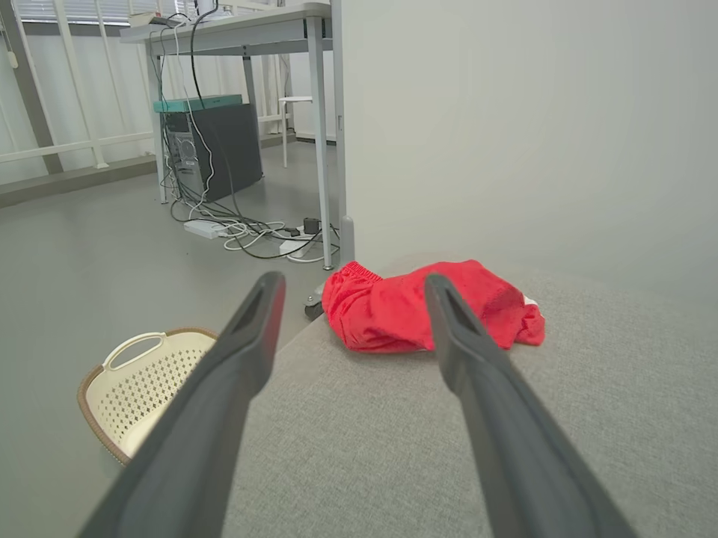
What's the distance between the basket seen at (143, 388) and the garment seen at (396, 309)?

It's about 619 millimeters.

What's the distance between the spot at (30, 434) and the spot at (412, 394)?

It's about 939 millimeters.

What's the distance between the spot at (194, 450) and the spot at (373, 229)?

It's about 972 millimeters.

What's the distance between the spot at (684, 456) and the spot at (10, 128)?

It's about 3333 millimeters.

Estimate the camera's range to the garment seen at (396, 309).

Estimated at 339 millimeters.

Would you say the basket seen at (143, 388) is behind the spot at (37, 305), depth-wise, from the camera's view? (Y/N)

N

